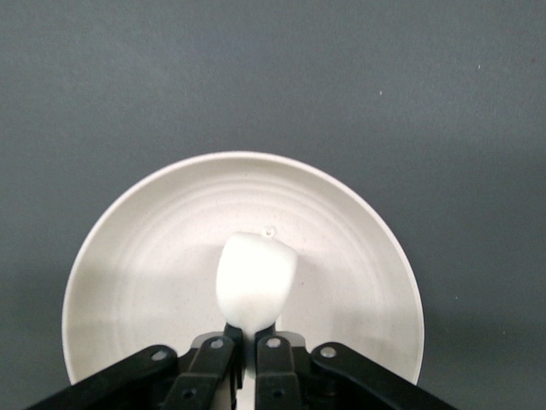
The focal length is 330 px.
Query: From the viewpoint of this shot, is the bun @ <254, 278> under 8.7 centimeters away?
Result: No.
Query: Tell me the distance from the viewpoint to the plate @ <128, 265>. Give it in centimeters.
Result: 20 centimeters.
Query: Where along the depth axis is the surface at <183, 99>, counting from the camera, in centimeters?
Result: 20 centimeters.
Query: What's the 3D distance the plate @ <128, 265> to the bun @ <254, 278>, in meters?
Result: 0.10 meters.
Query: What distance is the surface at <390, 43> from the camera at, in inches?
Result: 8 inches.
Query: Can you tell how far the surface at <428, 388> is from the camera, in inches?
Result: 8 inches.
